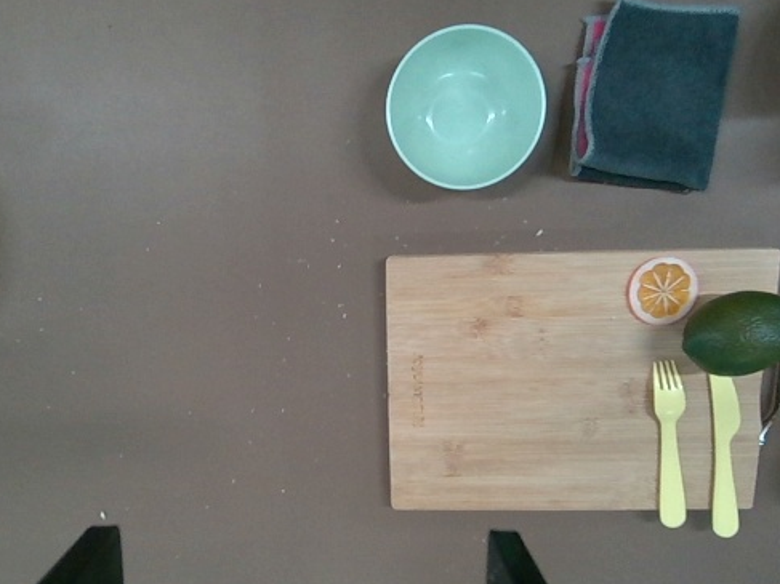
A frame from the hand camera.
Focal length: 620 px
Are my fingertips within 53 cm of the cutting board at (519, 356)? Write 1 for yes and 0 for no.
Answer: 1
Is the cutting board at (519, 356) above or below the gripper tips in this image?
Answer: above
